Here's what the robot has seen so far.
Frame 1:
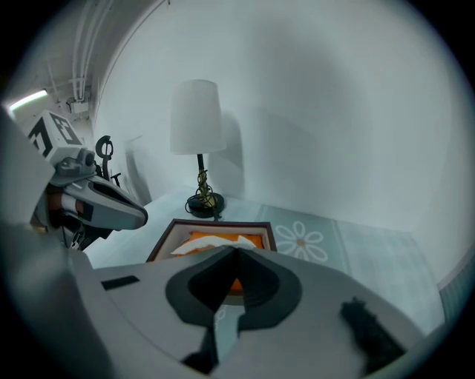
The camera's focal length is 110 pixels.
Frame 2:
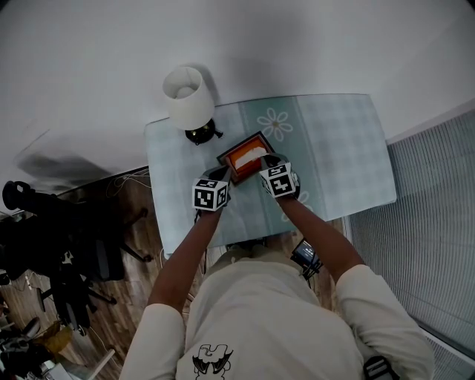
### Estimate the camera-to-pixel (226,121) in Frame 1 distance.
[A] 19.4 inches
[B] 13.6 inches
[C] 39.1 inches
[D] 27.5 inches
[B]

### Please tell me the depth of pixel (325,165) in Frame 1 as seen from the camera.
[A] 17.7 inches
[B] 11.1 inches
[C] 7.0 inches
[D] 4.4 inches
[B]

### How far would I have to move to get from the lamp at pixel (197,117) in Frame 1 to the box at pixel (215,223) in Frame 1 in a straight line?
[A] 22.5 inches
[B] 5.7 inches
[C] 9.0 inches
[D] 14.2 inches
[C]

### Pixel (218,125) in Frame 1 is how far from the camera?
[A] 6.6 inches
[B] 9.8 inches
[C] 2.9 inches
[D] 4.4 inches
[B]

